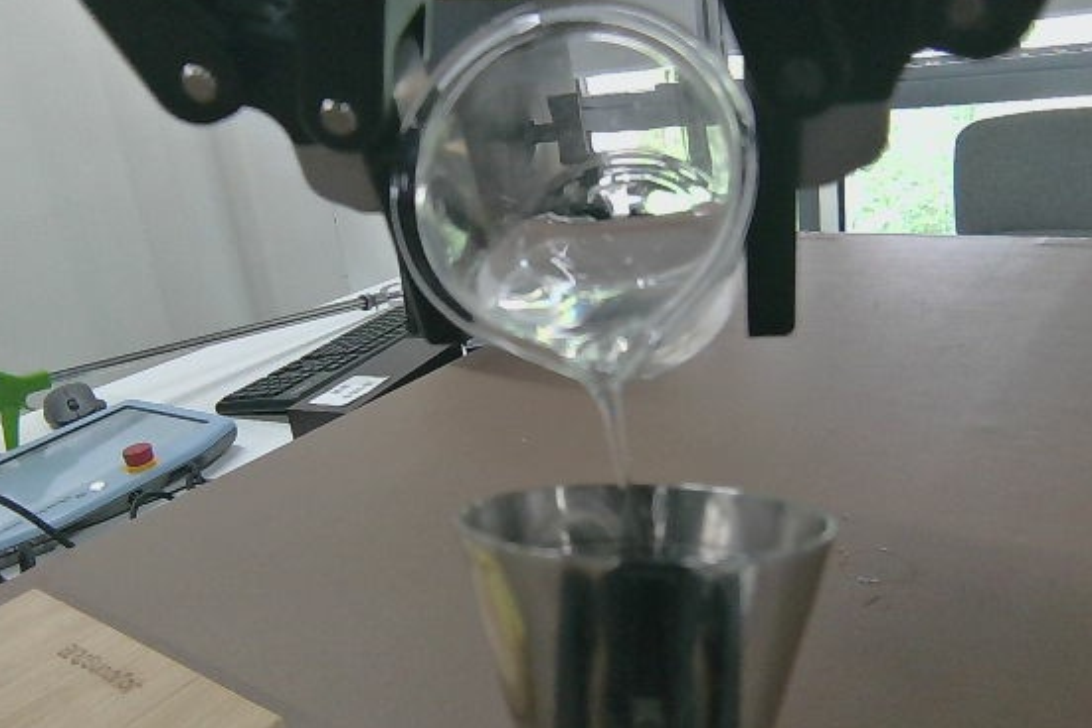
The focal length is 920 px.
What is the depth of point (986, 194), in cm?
202.1
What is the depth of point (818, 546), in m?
0.106
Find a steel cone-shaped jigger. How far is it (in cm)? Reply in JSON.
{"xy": [647, 608], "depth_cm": 9.8}
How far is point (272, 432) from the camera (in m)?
1.054
